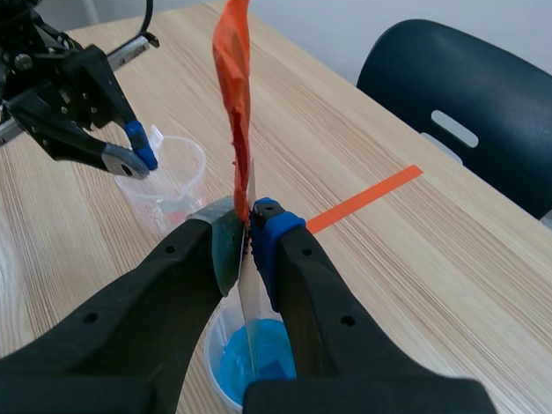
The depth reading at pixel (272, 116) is 574 mm.
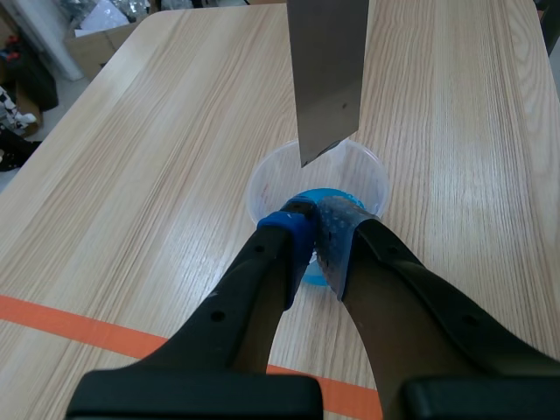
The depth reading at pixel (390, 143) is 353 mm.
